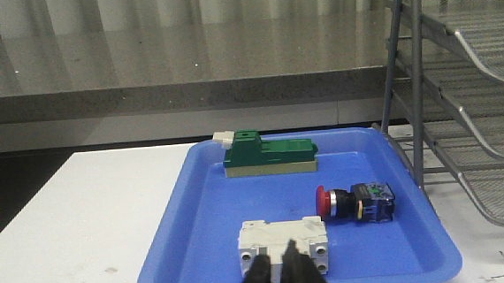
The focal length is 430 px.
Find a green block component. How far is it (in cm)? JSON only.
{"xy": [256, 156], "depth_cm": 54.8}
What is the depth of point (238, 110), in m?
0.662
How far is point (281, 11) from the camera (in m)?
1.157
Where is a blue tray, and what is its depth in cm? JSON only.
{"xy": [405, 255], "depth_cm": 39.4}
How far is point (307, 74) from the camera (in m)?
0.638
